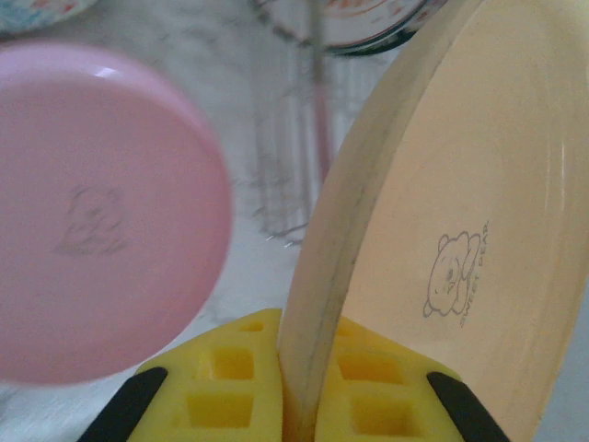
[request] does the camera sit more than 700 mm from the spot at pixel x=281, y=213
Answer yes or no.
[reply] no
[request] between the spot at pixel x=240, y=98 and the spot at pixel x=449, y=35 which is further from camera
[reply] spot at pixel x=240, y=98
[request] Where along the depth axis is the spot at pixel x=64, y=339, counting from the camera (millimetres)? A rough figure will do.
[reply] 224
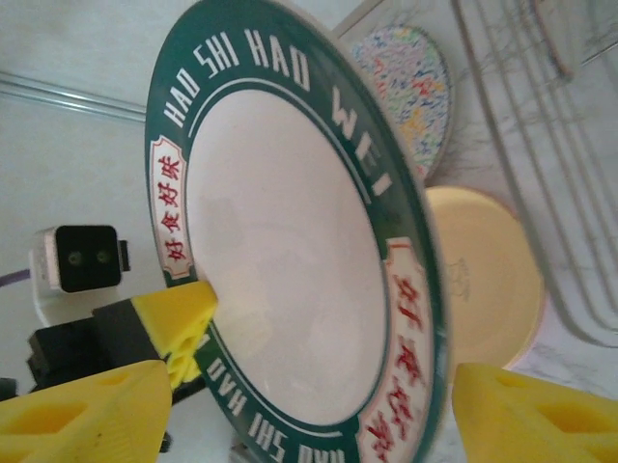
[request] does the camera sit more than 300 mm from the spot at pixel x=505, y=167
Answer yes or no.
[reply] yes
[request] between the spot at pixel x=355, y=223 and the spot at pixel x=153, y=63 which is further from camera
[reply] spot at pixel x=153, y=63
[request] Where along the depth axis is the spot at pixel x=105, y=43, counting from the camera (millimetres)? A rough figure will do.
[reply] 593
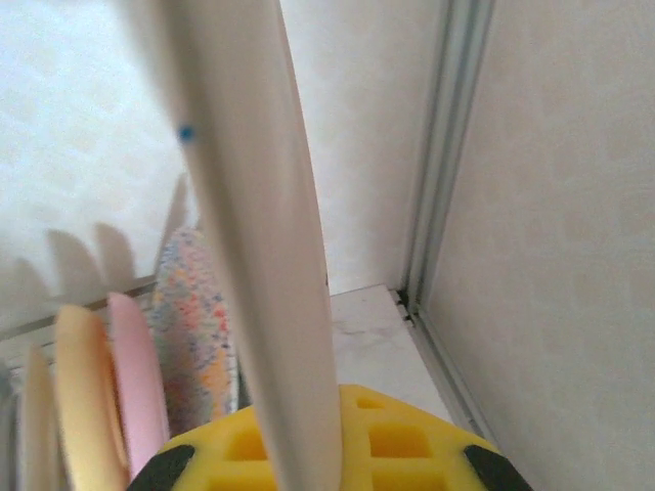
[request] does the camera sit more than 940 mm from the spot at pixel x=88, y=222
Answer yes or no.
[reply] no
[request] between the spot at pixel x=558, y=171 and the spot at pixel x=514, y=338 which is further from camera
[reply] spot at pixel x=514, y=338
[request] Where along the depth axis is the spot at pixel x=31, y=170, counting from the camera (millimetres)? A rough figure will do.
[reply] 357
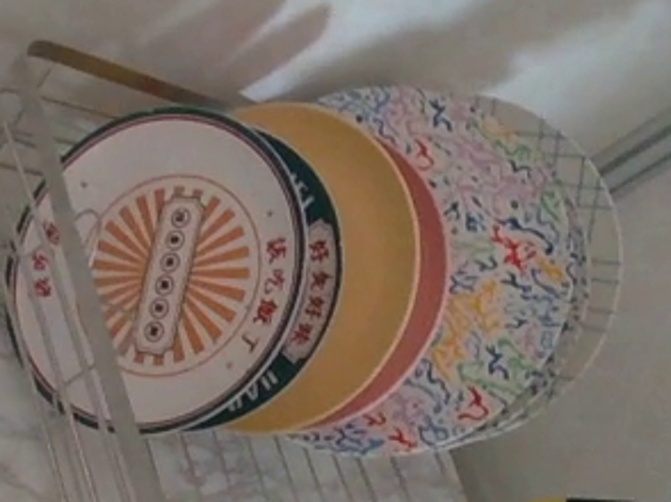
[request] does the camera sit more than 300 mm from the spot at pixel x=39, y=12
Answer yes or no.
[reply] yes
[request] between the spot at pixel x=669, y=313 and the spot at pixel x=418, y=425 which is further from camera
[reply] spot at pixel x=669, y=313
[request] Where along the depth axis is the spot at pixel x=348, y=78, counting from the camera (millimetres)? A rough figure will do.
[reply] 658
